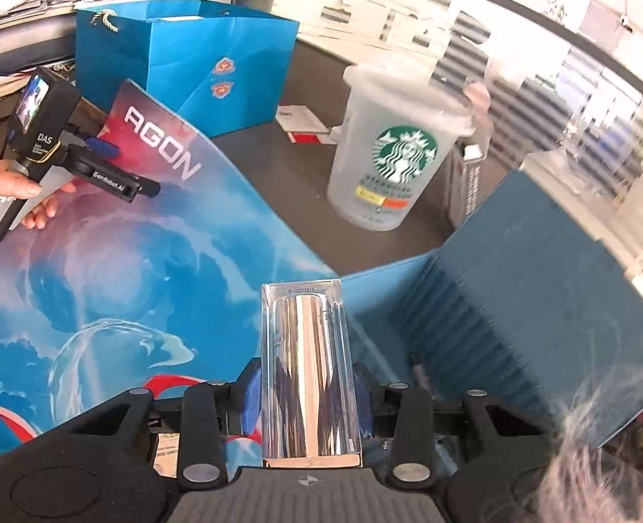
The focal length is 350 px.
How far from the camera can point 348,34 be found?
58.2 cm

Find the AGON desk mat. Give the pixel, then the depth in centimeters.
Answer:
[127,276], 29.9 centimeters

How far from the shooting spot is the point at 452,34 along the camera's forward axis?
44.2 cm

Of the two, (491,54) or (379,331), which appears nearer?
(379,331)

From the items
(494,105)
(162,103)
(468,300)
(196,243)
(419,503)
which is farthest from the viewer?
(494,105)

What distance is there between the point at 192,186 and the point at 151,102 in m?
0.12

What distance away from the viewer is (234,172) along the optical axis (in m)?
0.42

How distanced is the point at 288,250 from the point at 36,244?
0.28 metres

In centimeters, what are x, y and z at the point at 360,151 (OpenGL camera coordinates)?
(4.5, 12.6, -39.6)

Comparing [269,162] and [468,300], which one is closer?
[468,300]

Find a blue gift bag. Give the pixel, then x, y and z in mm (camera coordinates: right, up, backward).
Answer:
(184, 61), at (-172, 260, -383)

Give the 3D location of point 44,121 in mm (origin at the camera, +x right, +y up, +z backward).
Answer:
(-239, 128, -225)

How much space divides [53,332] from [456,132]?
436mm

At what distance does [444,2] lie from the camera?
425 millimetres

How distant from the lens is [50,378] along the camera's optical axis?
20.8 cm

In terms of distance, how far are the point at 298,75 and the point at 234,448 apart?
0.71m

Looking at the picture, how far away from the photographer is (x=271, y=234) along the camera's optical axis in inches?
15.46

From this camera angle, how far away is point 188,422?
0.07m

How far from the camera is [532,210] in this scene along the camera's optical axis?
0.24m
